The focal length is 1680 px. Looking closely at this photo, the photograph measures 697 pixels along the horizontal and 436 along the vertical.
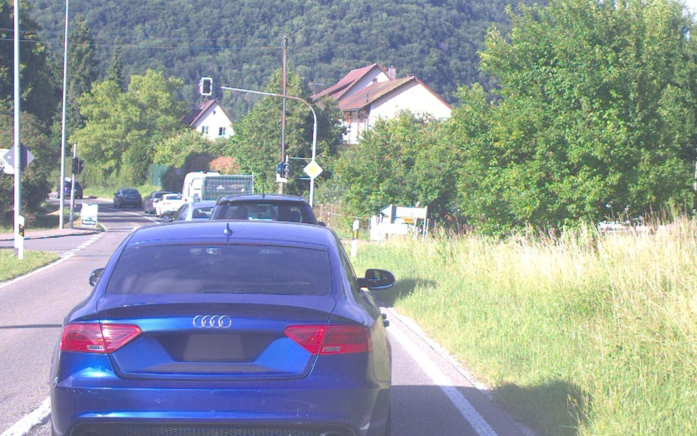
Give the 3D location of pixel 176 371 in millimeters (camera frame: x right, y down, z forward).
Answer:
(-838, 743, 8170)

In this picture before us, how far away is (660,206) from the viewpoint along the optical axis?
3799 cm

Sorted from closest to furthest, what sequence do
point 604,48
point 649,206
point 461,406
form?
point 461,406
point 604,48
point 649,206

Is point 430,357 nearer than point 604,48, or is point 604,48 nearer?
point 430,357

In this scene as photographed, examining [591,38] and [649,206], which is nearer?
[591,38]

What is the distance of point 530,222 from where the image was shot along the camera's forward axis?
36.8 meters

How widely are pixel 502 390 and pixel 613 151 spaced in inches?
843

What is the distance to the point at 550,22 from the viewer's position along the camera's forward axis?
1462 inches

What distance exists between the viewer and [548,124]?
35976 millimetres

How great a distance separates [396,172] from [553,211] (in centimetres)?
3252

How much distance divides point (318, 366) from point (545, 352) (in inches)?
278

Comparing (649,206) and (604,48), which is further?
(649,206)

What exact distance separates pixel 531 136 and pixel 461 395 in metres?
22.5

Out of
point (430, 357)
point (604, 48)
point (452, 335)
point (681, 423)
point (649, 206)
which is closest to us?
point (681, 423)

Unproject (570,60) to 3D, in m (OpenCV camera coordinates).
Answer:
(4.80, -3.38, 36.36)

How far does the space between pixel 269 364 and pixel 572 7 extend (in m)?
29.8

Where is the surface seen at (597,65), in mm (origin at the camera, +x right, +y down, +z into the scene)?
(5148, -3121, 34772)

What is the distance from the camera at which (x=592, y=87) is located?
3510 centimetres

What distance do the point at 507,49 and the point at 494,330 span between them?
19966 mm

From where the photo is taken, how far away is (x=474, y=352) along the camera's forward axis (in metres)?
16.4

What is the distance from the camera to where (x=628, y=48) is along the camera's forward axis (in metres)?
36.1

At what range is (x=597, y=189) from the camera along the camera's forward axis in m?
34.9

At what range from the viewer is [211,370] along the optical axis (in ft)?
26.7
